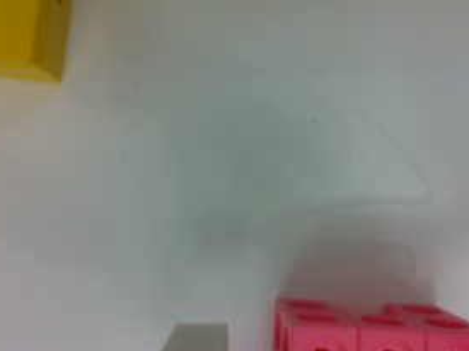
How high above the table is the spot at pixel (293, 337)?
approximately 3.8 centimeters

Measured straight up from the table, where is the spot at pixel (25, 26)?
approximately 2.8 centimeters

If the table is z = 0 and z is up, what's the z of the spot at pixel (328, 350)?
approximately 3.7 centimeters

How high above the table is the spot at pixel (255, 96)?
approximately 0.0 centimeters

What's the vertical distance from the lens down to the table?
approximately 18.9 centimeters

